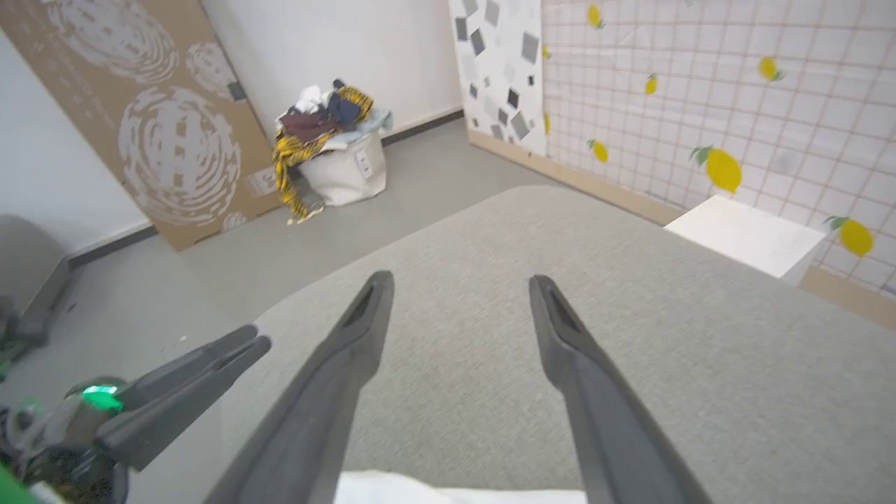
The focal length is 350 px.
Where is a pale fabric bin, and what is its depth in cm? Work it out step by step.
Pixel: (344, 173)
Edge pixels: (313, 189), (384, 159)
Span in the image = sqrt((384 - 313)^2 + (189 - 159)^2) = 77 px
Physical span ≈ 32.5 cm
Distance = focal length * physical span / span in the image = 350 * 32.5 / 77 = 147.7 cm
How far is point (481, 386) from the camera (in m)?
0.272
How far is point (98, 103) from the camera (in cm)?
112.3
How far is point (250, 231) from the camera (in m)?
1.475
